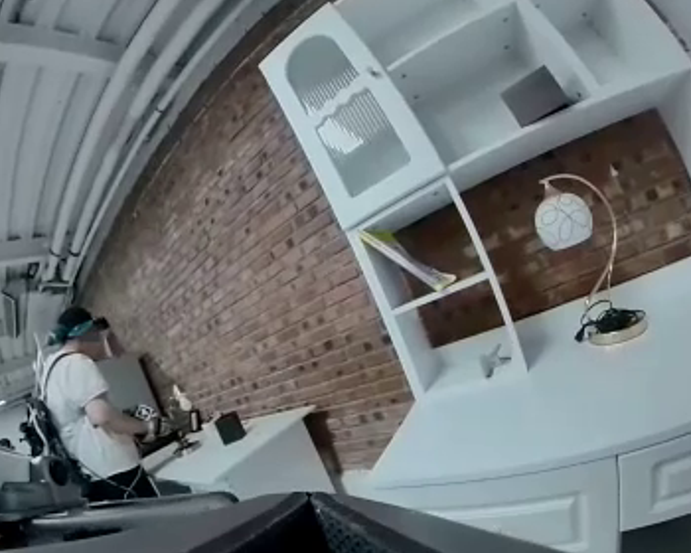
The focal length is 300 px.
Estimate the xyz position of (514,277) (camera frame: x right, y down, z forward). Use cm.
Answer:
(54.7, -1.2, 92.8)

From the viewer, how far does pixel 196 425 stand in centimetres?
171.9

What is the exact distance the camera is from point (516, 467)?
0.345 meters

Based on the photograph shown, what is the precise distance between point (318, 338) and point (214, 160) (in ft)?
3.522

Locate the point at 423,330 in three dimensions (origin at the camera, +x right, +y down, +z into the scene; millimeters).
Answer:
(261, 174, 971)

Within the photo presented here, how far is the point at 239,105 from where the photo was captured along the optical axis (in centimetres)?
138.2

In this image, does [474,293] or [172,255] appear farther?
[172,255]

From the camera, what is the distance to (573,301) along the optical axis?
851mm

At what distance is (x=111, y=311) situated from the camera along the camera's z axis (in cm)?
222.6

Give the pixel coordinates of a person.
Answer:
(85, 405)

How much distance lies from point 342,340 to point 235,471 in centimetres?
66.0

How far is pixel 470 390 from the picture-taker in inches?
26.56

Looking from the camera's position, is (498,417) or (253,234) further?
(253,234)

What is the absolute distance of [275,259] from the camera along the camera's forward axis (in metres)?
1.347

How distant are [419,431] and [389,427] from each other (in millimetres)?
643

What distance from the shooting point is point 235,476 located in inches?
32.56

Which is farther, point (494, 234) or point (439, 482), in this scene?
point (494, 234)

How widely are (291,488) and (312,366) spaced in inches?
21.32

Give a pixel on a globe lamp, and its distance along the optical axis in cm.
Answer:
(561, 224), 62.0 cm
